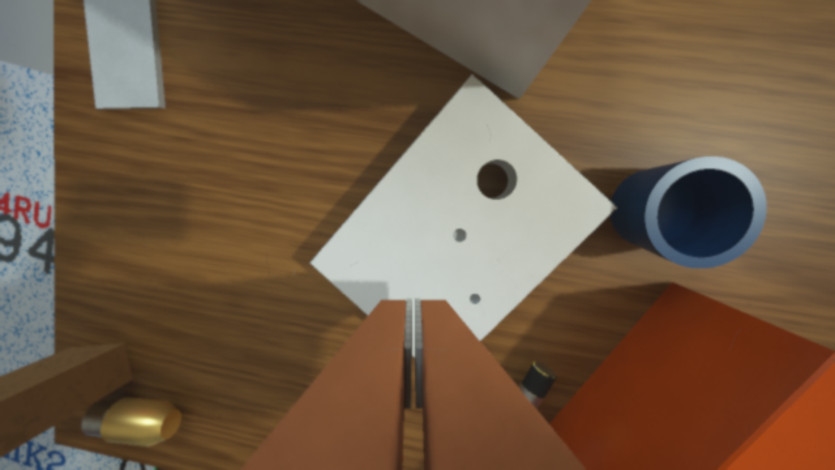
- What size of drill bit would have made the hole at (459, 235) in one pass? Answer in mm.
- 5 mm.
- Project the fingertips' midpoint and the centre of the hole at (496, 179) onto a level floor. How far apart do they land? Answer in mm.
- 51 mm.
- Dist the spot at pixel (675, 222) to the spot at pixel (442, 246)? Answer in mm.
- 89 mm.
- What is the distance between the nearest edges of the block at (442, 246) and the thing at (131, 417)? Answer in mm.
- 107 mm.
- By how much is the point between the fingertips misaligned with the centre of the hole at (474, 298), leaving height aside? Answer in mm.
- 20 mm.
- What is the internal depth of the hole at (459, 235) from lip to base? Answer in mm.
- 5 mm.
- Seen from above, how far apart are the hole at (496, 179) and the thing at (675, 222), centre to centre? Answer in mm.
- 64 mm.
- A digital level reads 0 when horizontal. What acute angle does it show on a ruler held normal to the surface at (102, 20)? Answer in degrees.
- 90°.
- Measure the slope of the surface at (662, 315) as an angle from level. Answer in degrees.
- 90°.
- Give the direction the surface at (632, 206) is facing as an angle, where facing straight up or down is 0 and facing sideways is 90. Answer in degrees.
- 86°.
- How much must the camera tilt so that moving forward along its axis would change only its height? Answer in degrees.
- 10°.
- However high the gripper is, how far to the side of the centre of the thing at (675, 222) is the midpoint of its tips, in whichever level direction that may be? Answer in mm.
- 95 mm.
